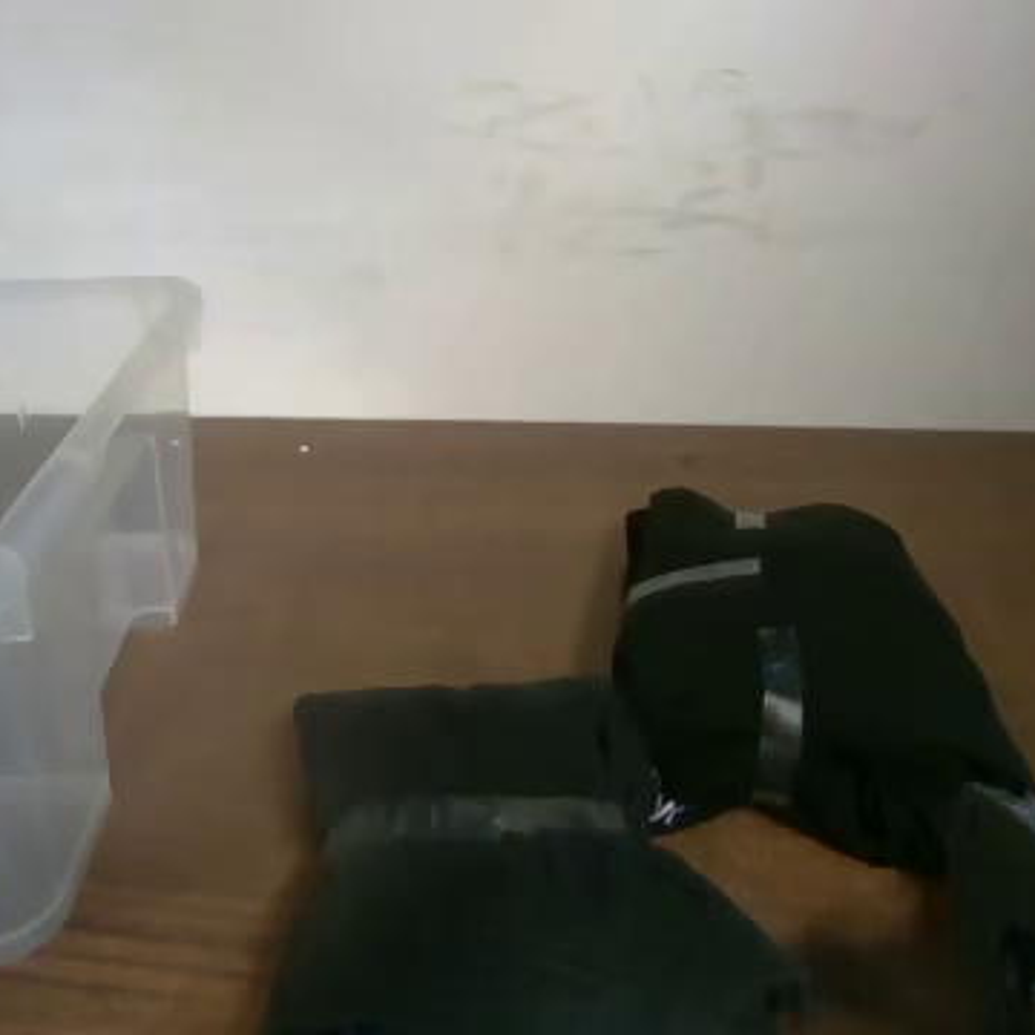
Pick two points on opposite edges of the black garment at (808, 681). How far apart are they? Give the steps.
Actual span ~ 12.4 cm
Opposite edges: (616, 663), (991, 699)
Span in the image = sqrt((991 - 616)**2 + (699 - 663)**2) = 377 px
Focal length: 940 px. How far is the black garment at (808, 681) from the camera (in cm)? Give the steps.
Distance = focal length * actual span / span in the image = 940 * 12.4 / 377 = 30.9 cm
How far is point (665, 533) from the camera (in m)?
0.413
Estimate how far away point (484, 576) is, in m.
0.462
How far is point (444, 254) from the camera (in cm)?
57.5
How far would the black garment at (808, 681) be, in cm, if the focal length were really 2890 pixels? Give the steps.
Distance = focal length * actual span / span in the image = 2890 * 12.4 / 377 = 95.1 cm
